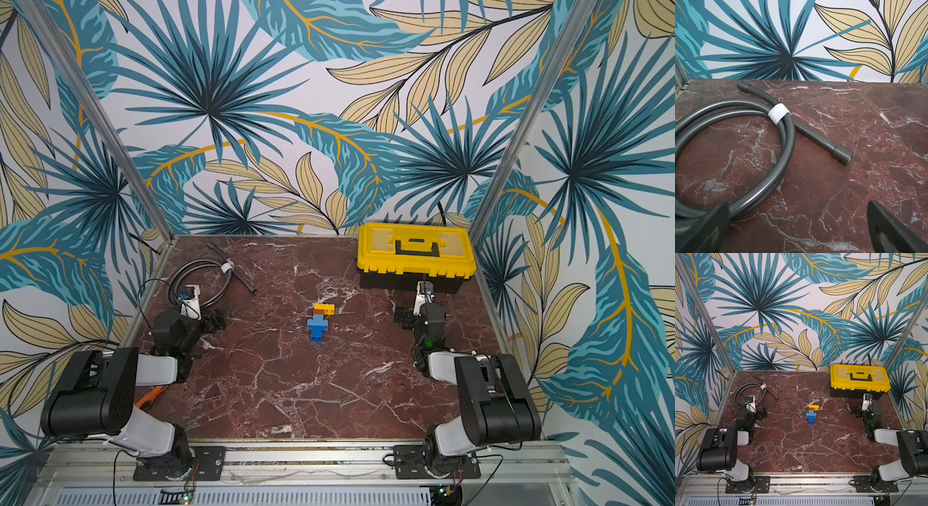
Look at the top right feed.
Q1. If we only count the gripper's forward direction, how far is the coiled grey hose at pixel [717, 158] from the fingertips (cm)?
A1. approx. 11.3 cm

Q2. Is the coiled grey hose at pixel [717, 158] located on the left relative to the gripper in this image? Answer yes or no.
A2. yes

